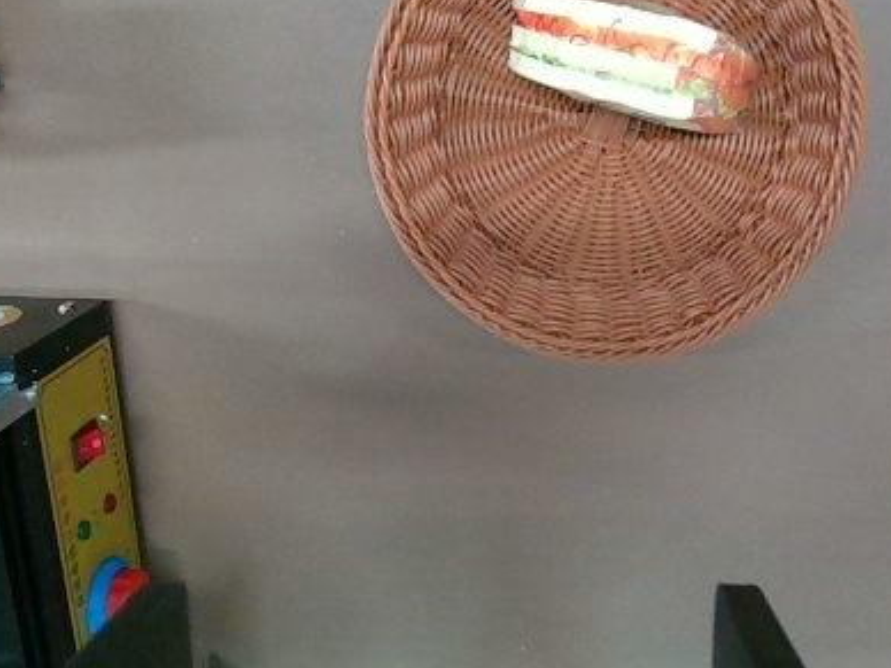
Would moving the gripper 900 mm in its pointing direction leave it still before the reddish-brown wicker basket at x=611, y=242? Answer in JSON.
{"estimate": false}
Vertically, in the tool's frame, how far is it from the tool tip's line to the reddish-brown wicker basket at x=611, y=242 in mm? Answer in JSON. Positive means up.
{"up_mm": 27}
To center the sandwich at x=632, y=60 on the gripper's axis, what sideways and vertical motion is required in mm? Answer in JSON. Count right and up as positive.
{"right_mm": 69, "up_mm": 131}
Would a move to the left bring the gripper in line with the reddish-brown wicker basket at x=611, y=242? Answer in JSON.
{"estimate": false}
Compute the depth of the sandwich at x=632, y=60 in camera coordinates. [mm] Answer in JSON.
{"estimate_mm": 458}
